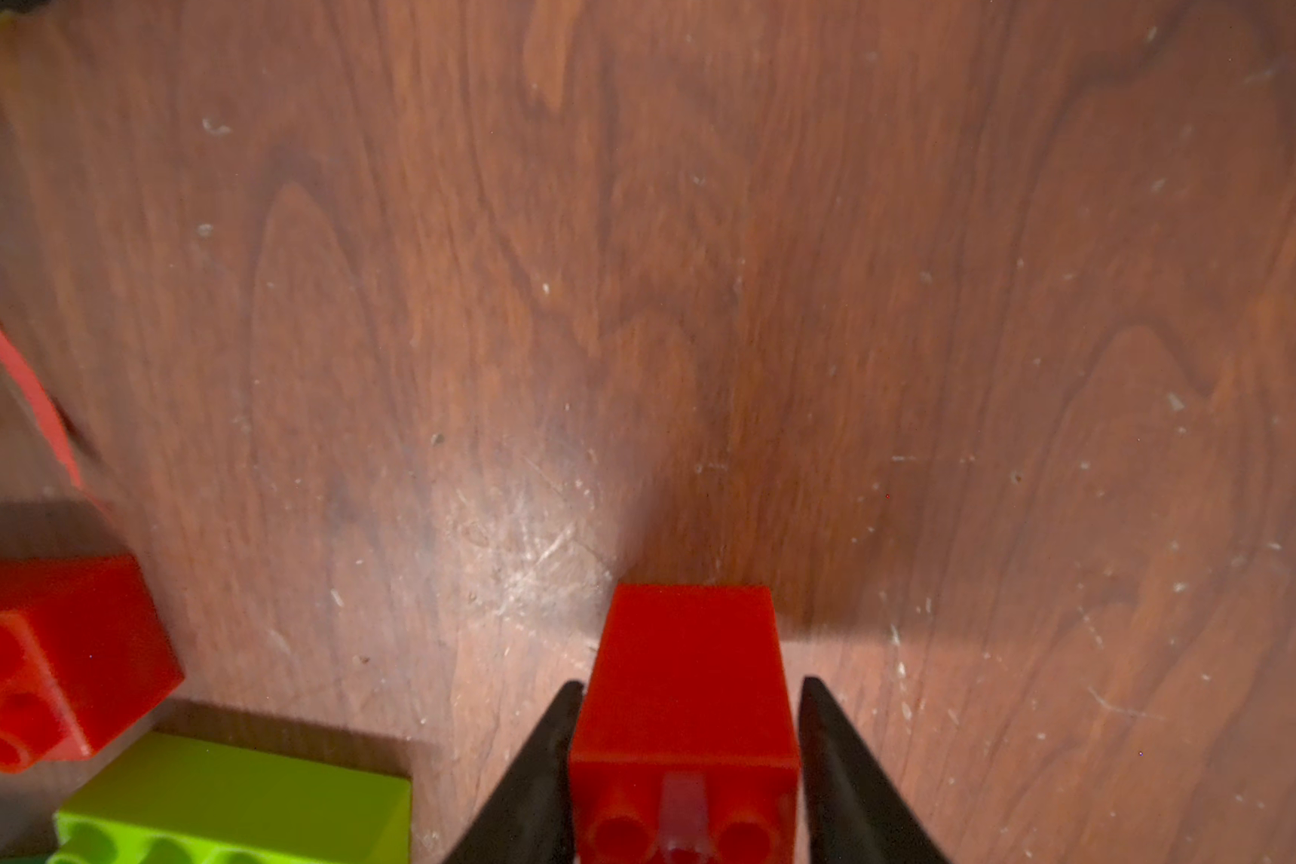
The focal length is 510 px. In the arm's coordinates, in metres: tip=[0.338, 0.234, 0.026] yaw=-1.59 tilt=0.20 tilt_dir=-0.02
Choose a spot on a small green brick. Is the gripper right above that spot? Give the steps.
Small green brick: pixel (195, 812)
Where the gripper would land: (699, 710)
Gap right in the image ≈ -0.105 m
Gap up in the image ≈ -0.028 m
Image right, in the arm's axes = (cos(yaw), sin(yaw)) = (cos(-1.59), sin(-1.59)) = (-0.019, -1.000)
Image up, in the arm's axes = (-sin(yaw), cos(yaw)) = (1.000, -0.019)
Move = gap right × image right + gap up × image up = -0.105 × (-0.019, -1.000) + (-0.028) × (1.000, -0.019) = (-0.026, 0.106) m
New position = tip + move = (0.338, 0.234) + (-0.026, 0.106) = (0.312, 0.340) m
Length of the move = √((-0.026)² + 0.106²) = 0.109 m
Lined up (within 0.02 m)? 0.109 ≥ 0.02, so no
